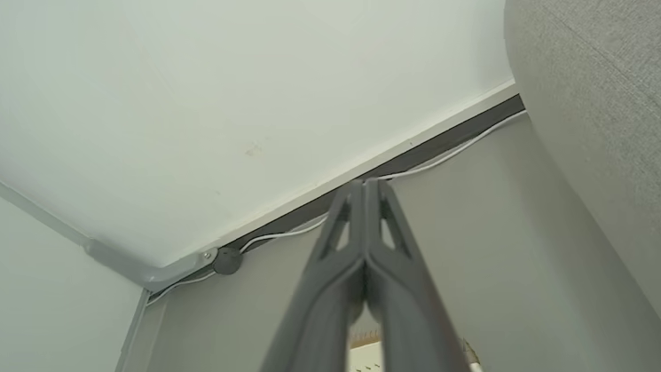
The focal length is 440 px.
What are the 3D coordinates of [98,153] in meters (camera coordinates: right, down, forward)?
(-0.422, -0.061, 0.809)

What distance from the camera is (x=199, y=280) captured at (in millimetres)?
1043

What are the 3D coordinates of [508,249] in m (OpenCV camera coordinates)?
(0.227, 0.080, 0.550)

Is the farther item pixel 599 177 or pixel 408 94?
pixel 408 94

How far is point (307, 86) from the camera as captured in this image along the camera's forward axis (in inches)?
28.16

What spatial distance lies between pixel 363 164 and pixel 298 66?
0.228 metres

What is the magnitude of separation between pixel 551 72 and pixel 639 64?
3.95 inches

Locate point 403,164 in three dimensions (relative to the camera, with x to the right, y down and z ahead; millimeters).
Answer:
(137, -40, 807)

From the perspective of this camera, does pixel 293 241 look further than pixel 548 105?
Yes

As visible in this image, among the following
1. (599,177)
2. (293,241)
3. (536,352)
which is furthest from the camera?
(293,241)

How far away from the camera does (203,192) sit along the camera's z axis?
34.52 inches

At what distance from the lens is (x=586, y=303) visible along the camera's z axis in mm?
442

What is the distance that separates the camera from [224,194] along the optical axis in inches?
34.70

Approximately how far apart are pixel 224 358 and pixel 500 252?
1.754 feet

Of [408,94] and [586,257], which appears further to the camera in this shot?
[408,94]

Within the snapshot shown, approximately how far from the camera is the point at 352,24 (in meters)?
0.634

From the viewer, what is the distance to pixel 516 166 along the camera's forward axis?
2.014ft

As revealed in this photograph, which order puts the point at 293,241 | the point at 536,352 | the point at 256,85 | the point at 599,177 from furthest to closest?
the point at 293,241 > the point at 256,85 > the point at 536,352 > the point at 599,177

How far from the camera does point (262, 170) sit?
0.840 meters

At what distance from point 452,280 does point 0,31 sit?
2.465ft

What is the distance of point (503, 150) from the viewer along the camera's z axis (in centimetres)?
65.3

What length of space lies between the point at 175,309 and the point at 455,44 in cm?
84.0

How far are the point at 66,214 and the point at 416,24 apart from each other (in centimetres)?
78.2
